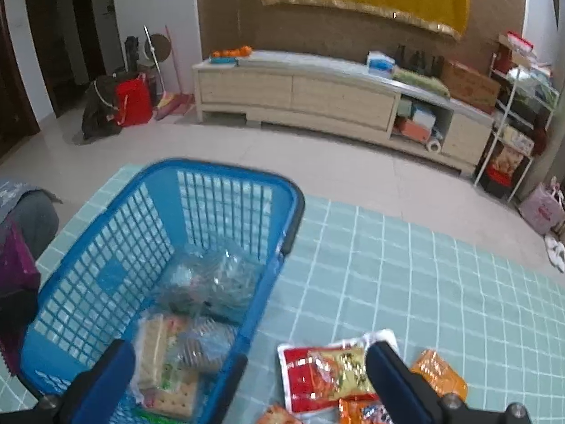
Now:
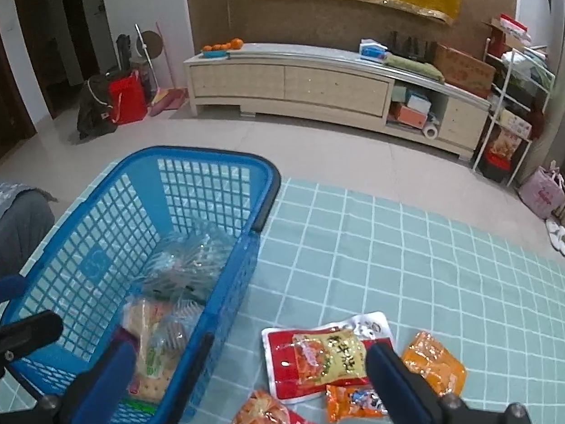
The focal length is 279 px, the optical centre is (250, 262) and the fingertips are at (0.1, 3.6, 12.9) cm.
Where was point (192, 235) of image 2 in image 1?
[210, 250]
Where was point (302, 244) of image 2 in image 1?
[315, 261]
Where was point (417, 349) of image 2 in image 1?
[424, 366]
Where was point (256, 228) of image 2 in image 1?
[284, 251]
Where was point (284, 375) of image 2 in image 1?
[300, 391]
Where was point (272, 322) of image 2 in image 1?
[286, 338]
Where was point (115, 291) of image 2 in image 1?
[129, 303]
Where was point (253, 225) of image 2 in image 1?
[282, 248]
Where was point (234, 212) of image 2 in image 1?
[253, 230]
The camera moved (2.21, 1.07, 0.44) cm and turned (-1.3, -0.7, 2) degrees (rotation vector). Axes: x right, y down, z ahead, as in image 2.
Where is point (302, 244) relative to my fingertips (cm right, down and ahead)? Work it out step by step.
Match in image 1: (315, 261)
Lens distortion: too large to triangulate
Depth by eye: about 33.6 cm
Right of the camera = (x - centre x) * depth / focal length = (302 - 250) * 33.6 / 279 = 6.3 cm
Down from the camera = (y - centre y) * depth / focal length = (244 - 262) * 33.6 / 279 = -2.2 cm
From the fingertips = (right, down, depth) - fingertips = (6.3, -2.2, 33.6) - (0.1, 3.6, 12.9) = (6.2, -5.8, 20.7) cm
If I closed now, would that point be between the fingertips? no
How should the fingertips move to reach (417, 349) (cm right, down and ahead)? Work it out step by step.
Match in image 1: (424, 366)
Lens distortion: too large to triangulate
Depth by eye: about 23.9 cm
Right of the camera: about 17.3 cm
Down from the camera: about 9.0 cm
From the fingertips = (right, down, depth) - fingertips = (17.3, 9.0, 23.9) - (0.1, 3.6, 12.9) = (17.2, 5.4, 11.0) cm
If I closed now, would that point be between the fingertips? no
